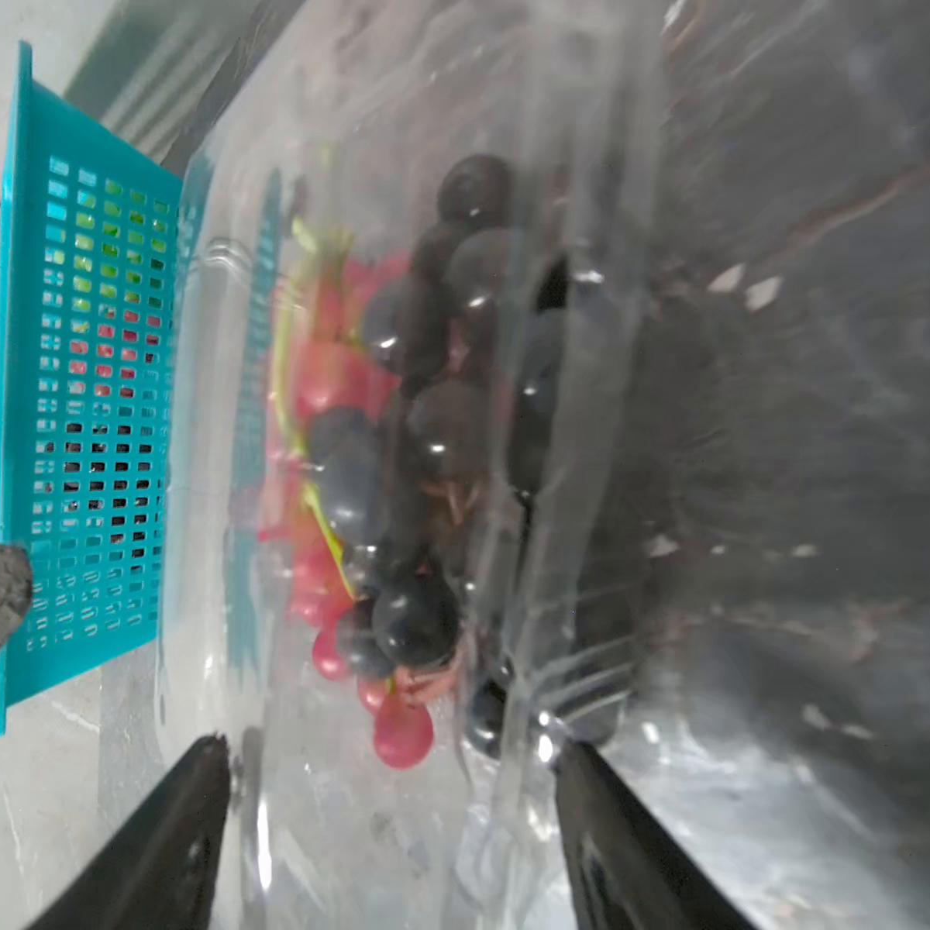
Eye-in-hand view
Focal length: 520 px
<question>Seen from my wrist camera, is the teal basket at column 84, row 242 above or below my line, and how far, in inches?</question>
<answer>Up 2.4 inches</answer>
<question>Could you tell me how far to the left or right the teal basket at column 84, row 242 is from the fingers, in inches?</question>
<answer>Left 6.9 inches</answer>
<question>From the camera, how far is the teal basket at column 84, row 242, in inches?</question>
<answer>About 11.3 inches</answer>
